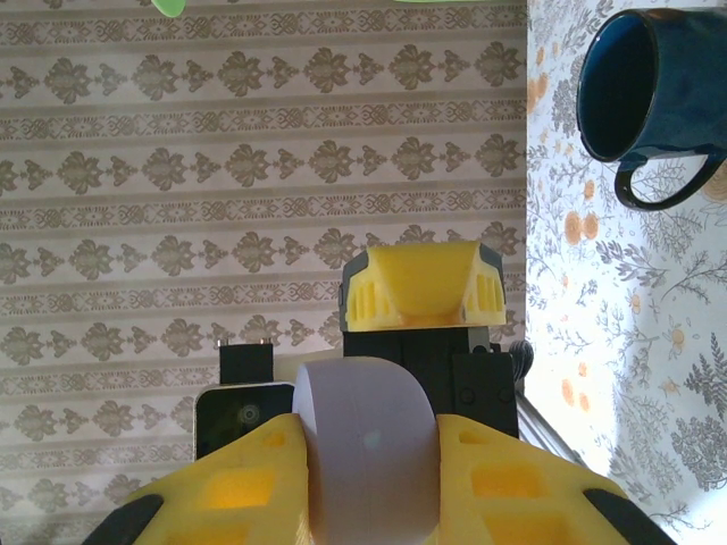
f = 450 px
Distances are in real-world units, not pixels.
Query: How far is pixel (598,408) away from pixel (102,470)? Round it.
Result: 83 cm.
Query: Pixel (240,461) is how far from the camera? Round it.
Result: 7 cm.
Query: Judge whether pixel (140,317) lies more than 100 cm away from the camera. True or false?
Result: False.
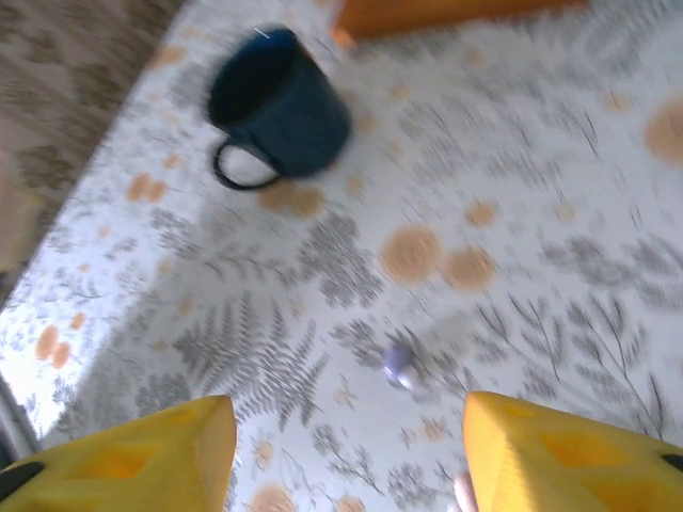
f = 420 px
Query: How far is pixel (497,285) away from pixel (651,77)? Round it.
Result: 16 cm.
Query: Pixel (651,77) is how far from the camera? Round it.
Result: 25 cm.
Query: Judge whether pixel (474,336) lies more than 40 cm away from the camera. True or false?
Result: False.
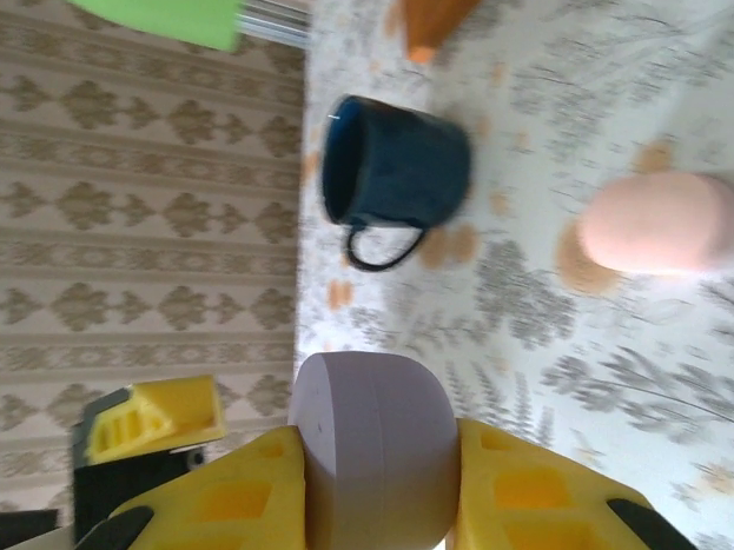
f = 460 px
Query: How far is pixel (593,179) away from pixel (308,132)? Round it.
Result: 51 cm.
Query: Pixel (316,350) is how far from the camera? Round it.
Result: 61 cm.
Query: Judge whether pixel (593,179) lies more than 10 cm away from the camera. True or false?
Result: True.
